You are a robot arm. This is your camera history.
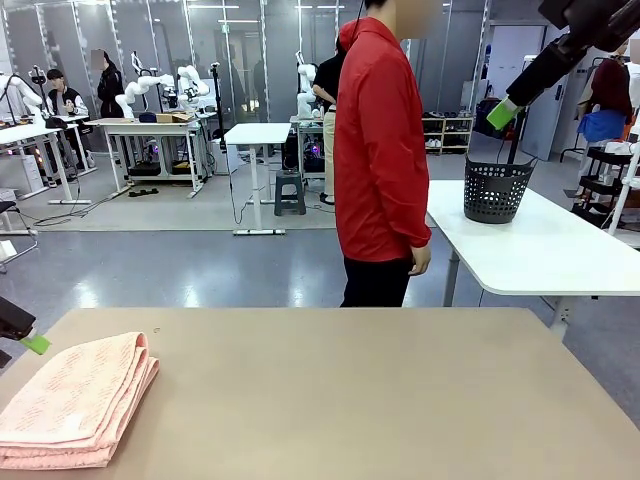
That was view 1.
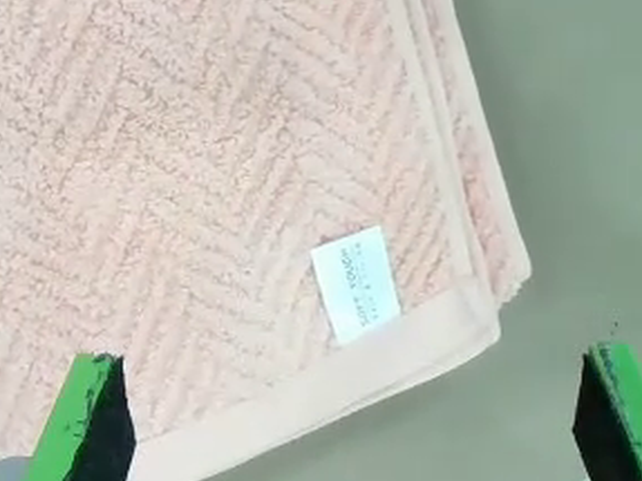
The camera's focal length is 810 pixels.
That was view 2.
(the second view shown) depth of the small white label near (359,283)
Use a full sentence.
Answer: The distance between the camera and the small white label near (359,283) comes out to 27.9 centimetres.
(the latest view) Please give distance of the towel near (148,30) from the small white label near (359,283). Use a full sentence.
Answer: Between the towel near (148,30) and the small white label near (359,283), the distance is 11.0 centimetres.
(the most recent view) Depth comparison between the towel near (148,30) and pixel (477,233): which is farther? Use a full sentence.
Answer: Between the towel near (148,30) and pixel (477,233), the greater distance from the camera belongs to pixel (477,233).
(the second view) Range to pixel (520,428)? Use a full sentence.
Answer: The estimated depth of pixel (520,428) from the camera is 39.1 centimetres.
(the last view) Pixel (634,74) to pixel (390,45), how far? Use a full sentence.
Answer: The distance separating pixel (634,74) and pixel (390,45) is roughly 18.1 centimetres.
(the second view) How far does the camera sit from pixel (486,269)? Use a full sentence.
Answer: The range from the camera to pixel (486,269) is 30.2 centimetres.
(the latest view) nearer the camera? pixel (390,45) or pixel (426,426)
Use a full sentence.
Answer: Comparing pixel (390,45) with pixel (426,426), the nearer to the camera is pixel (390,45).
